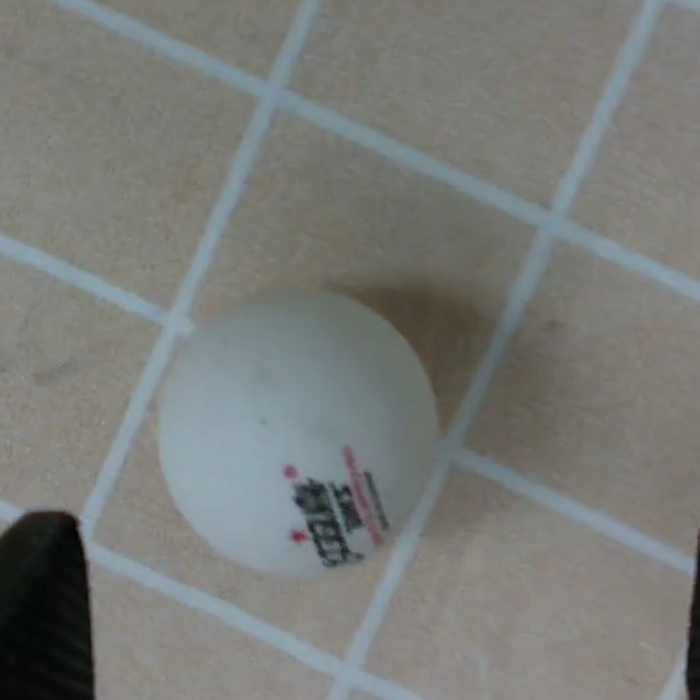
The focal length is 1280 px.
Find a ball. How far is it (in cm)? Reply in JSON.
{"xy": [294, 395], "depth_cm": 17.0}
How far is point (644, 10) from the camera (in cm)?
19.5
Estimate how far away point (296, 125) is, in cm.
19.9
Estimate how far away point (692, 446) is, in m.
0.201
